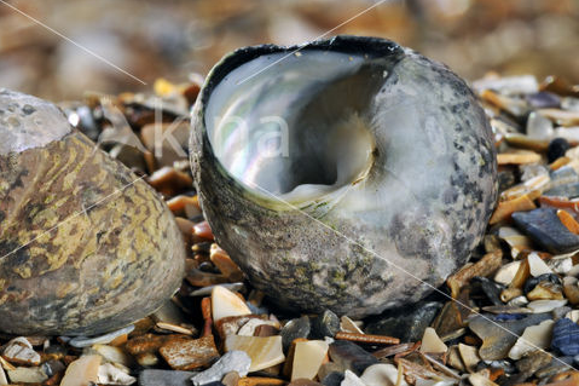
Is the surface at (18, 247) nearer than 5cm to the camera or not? No.
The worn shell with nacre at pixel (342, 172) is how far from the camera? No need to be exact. It's roughly 11cm from the lens.
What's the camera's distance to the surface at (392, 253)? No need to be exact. The camera is 10cm from the surface at (392, 253).
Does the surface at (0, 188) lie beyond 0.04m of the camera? Yes.
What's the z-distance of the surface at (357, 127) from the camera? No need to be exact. 11cm, roughly.
